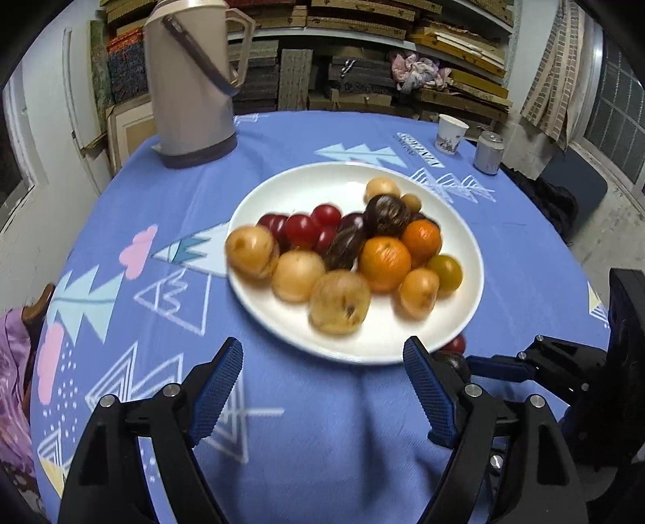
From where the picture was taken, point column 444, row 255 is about 207 mm away.
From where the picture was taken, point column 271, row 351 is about 187 mm away.
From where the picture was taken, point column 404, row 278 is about 202 mm away.
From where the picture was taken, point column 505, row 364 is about 137 mm away.
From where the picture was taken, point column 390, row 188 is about 276 mm away.
